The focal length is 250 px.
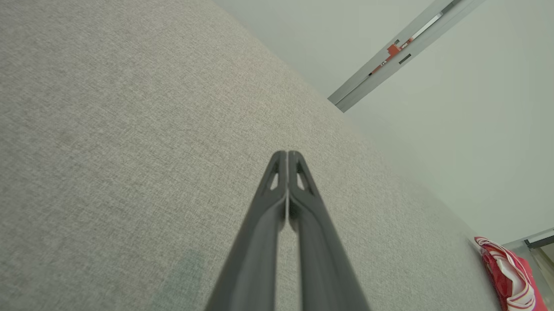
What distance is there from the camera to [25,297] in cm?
10.6

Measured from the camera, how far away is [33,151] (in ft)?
0.428

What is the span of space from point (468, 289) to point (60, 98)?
536mm

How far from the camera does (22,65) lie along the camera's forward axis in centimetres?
14.7

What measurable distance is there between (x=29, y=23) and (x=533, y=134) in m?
1.078

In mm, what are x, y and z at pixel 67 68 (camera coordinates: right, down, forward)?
(-146, -61, 163)

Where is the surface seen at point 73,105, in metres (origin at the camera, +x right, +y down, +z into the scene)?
(-0.132, -0.032, 0.153)

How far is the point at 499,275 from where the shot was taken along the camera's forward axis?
0.430 meters

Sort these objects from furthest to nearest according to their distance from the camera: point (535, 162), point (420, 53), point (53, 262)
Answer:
point (535, 162) → point (420, 53) → point (53, 262)

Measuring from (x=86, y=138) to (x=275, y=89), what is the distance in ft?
0.722

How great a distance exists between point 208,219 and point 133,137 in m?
0.077

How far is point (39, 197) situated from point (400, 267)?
0.323 m

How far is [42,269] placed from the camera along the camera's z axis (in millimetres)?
113

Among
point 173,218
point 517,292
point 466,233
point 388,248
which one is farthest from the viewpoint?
point 466,233

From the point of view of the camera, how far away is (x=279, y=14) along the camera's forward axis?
62.1cm

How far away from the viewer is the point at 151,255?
0.465 ft

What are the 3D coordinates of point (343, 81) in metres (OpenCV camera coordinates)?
(0.198, -0.220, 0.706)

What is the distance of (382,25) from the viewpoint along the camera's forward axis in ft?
1.950

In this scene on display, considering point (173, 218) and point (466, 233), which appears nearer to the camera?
point (173, 218)

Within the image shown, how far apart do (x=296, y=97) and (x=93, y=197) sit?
268 millimetres

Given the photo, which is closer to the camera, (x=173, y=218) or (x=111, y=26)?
(x=173, y=218)

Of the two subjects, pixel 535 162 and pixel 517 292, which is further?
pixel 535 162

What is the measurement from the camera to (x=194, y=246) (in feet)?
0.515
